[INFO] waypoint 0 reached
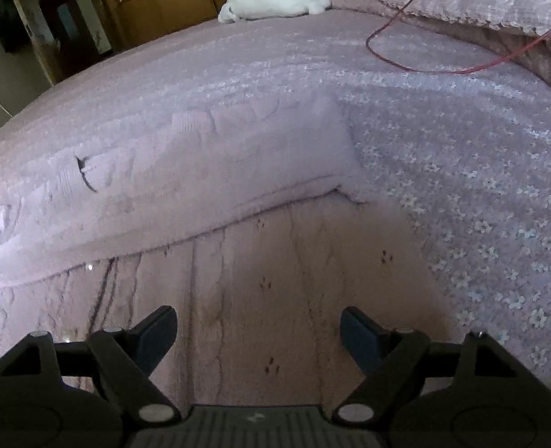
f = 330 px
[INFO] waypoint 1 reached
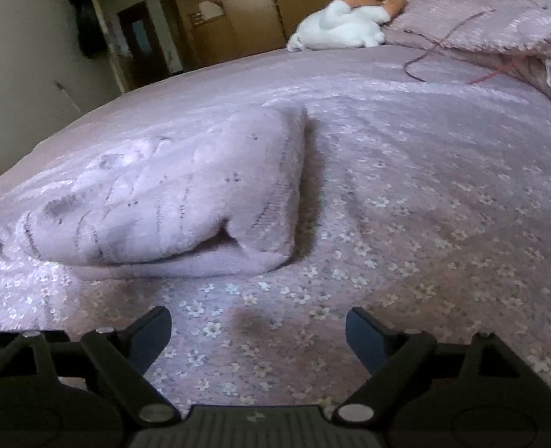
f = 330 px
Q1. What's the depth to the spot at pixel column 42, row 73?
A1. 201.9 centimetres

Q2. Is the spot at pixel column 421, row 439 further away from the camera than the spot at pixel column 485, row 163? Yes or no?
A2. No

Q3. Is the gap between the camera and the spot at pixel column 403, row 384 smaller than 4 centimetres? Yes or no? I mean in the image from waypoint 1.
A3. No

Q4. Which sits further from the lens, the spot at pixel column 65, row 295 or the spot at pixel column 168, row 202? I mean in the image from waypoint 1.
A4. The spot at pixel column 65, row 295

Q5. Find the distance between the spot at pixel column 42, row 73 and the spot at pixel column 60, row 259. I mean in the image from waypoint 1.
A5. 275.3 centimetres

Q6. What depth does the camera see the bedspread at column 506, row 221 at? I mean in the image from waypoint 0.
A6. 18.2 centimetres

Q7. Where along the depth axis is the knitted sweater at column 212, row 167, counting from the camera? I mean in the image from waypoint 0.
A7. 29.1 centimetres

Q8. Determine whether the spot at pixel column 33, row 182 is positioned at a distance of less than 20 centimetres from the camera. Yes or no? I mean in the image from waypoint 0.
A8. No

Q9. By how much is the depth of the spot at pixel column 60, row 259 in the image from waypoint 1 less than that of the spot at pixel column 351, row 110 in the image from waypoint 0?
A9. 10.4 centimetres

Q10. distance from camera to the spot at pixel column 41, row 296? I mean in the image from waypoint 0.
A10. 22.1 centimetres

